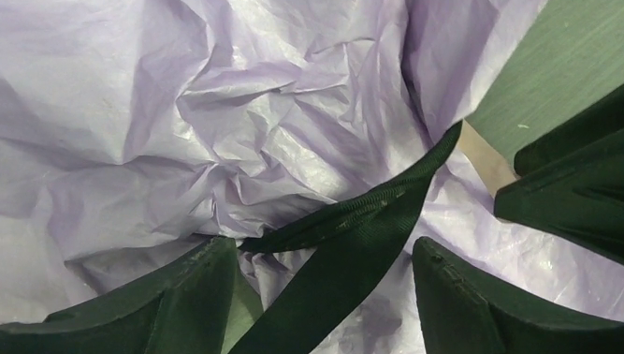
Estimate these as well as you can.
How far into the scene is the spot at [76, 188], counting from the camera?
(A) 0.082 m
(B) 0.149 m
B
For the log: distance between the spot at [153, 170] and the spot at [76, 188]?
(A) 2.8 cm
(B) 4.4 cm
A
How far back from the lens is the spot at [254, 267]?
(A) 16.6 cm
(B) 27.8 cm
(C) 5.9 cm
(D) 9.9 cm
A
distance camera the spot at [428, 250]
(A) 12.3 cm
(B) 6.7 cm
A
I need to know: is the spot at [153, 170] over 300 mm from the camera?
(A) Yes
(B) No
B
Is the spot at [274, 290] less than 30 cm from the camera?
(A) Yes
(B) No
A
